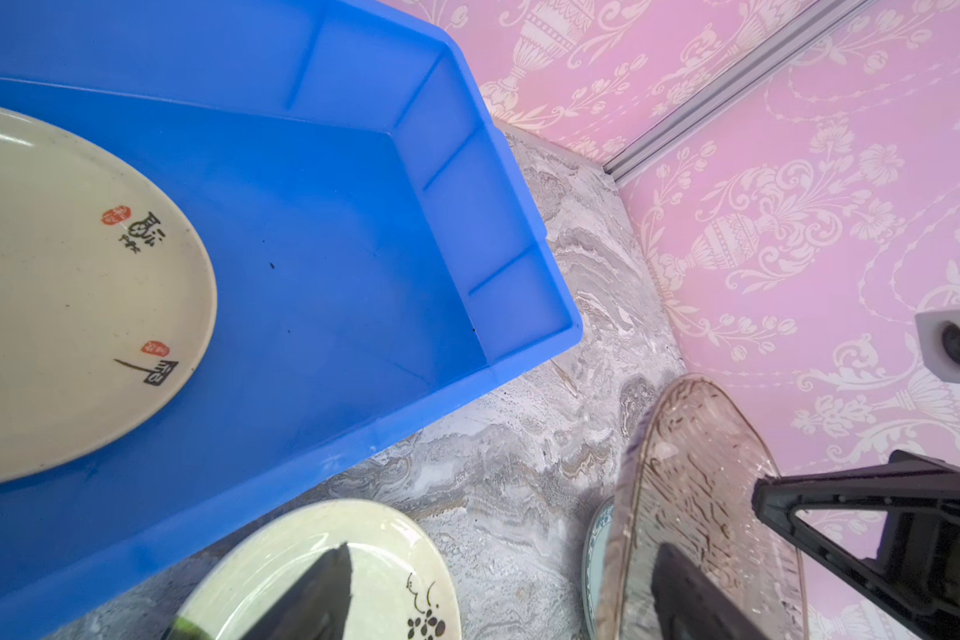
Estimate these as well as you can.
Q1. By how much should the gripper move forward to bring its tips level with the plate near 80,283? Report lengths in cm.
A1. 10.9 cm

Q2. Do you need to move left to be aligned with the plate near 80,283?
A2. yes

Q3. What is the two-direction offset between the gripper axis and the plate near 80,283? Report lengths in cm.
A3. left by 19.2 cm / up by 2.8 cm

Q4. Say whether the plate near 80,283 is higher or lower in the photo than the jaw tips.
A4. higher

